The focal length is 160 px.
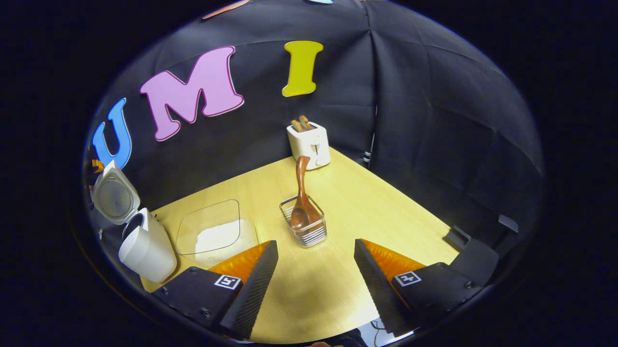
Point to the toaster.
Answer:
(309, 142)

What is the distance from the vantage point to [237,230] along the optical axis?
1.246 ft

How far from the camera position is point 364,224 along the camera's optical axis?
1.176 feet

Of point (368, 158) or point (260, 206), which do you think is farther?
point (368, 158)

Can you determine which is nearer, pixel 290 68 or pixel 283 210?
pixel 283 210

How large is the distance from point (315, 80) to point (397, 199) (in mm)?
609

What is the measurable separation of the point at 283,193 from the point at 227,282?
47.2cm

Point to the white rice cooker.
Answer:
(145, 246)

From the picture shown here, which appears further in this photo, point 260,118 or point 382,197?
point 260,118

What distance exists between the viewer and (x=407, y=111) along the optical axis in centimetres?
49.5

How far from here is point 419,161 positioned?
1.797 ft

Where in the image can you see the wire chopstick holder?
(304, 224)

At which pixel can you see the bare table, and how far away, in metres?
[367, 212], 0.392 metres

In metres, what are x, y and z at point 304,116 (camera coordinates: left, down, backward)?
(0.024, -0.318, -0.657)

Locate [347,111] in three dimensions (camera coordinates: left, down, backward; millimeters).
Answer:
(-176, -360, -661)

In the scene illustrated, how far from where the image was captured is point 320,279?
25.5 centimetres

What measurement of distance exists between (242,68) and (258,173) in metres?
0.50

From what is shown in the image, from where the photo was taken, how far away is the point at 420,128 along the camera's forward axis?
483 mm

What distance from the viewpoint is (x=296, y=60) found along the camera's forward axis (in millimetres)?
427

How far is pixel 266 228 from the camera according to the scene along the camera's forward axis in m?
0.40

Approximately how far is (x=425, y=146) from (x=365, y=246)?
1.970ft

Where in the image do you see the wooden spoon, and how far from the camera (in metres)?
[302, 193], 0.333 metres
